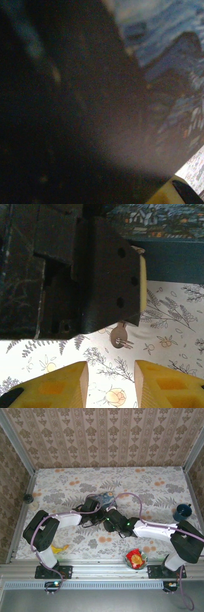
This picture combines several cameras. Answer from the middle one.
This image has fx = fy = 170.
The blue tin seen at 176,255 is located 8.8 cm from the end effector's fingertips.
